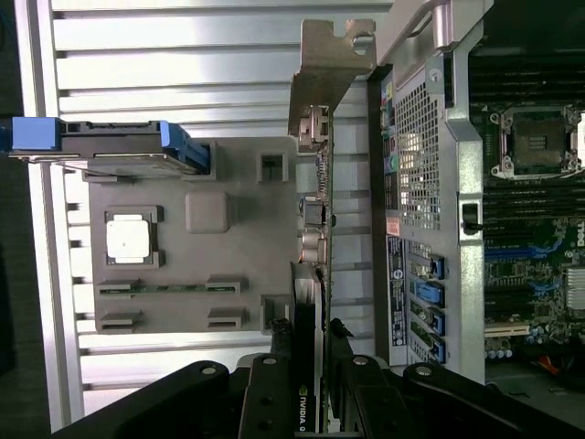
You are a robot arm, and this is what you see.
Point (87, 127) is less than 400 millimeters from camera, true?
yes
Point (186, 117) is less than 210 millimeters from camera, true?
no
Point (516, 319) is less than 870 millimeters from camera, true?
yes
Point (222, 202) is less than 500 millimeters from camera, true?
yes
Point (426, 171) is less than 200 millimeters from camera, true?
no
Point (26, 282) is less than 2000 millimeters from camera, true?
yes
